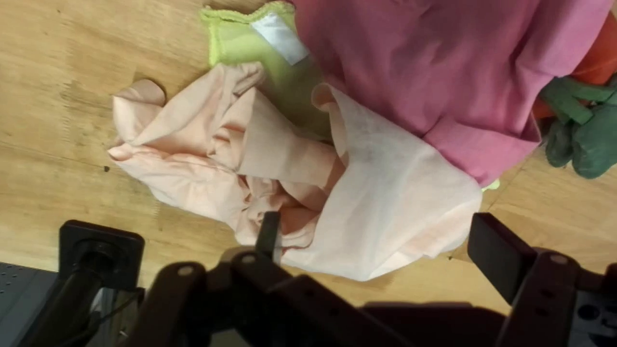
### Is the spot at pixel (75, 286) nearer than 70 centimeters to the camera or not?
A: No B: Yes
B: Yes

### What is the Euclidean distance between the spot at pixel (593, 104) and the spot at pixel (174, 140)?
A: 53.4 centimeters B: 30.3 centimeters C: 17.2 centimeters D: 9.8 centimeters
B: 30.3 centimeters

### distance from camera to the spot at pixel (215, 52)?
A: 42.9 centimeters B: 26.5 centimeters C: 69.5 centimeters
B: 26.5 centimeters

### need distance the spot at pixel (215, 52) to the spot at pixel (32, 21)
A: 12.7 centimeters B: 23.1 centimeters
A: 12.7 centimeters

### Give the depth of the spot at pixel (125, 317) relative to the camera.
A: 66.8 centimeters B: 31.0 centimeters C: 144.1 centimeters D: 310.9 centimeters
C: 144.1 centimeters

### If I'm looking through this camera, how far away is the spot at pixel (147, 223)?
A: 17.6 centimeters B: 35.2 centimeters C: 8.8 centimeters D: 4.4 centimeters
B: 35.2 centimeters

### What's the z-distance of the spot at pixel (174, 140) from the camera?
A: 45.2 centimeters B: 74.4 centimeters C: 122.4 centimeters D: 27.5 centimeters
D: 27.5 centimeters

